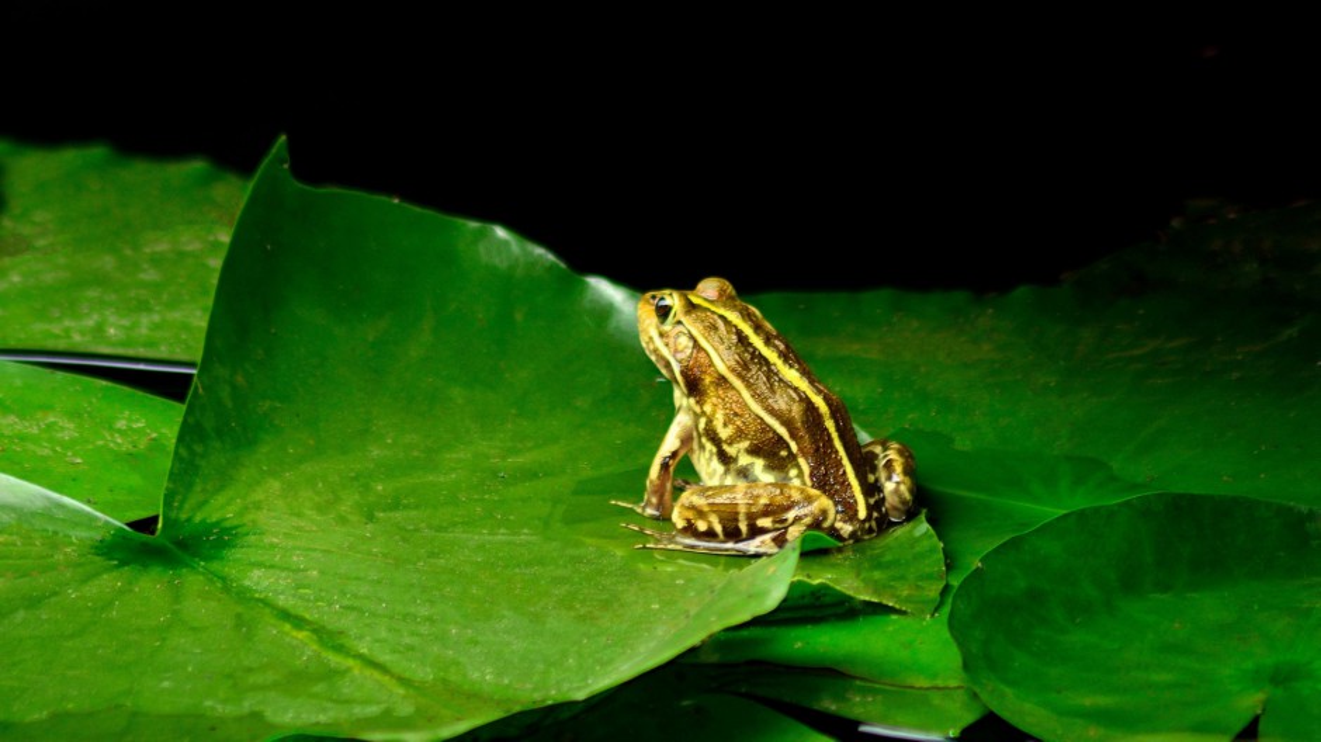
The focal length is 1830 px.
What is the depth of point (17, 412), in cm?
28.9
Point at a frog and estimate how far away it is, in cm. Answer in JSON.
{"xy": [756, 437], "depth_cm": 29.1}
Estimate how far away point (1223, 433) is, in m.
0.287
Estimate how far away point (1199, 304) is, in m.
0.318
